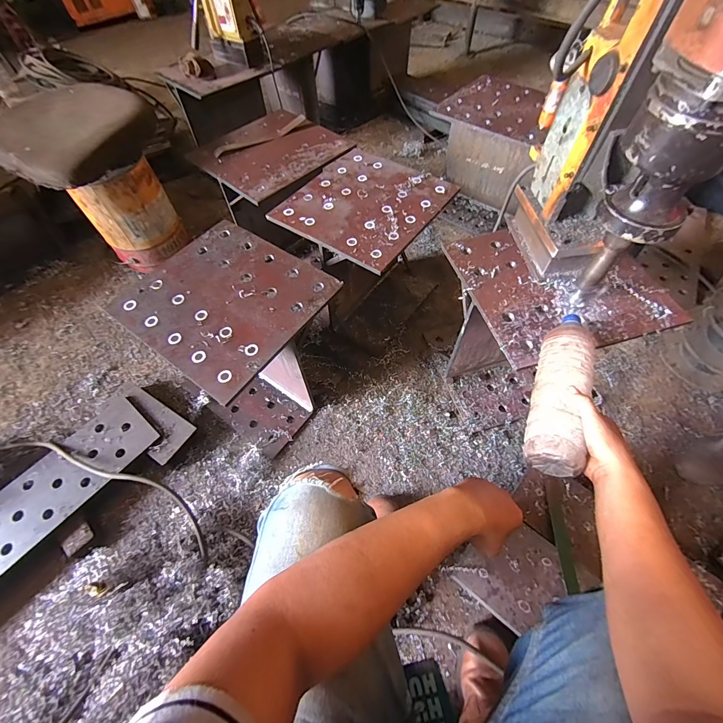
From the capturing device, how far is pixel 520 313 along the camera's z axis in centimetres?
73.9

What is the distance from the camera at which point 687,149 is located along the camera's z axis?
1.467 feet

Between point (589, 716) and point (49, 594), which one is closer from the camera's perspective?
point (589, 716)

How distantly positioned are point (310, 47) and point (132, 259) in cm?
142.0

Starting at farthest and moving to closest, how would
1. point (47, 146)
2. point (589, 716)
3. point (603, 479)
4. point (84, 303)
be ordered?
point (84, 303)
point (47, 146)
point (603, 479)
point (589, 716)

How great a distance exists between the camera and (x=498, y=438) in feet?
3.288

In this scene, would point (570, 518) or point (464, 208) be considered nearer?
point (570, 518)

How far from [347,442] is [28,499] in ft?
2.749

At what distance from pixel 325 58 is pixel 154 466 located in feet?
8.160

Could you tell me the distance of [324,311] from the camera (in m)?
1.221

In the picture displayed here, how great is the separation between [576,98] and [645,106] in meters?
0.200

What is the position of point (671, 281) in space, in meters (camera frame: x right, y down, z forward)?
(0.912, -0.235, 1.004)

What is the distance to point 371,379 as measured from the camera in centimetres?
112.2

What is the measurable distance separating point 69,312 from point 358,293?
1123 mm

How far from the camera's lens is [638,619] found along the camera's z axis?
352 millimetres

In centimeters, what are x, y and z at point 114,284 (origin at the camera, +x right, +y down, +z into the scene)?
(-99.9, -31.0, 137.6)

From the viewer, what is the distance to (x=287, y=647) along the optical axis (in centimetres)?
27.1

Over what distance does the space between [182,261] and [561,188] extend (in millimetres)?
872

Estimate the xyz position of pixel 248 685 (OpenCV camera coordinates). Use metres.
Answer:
(-0.078, 0.223, 0.235)

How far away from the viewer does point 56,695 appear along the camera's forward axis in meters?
0.727

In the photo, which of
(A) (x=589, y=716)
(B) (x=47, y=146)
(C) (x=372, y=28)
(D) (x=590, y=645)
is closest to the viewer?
(A) (x=589, y=716)

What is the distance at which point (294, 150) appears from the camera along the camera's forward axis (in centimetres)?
112.2

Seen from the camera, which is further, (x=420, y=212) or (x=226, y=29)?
(x=226, y=29)
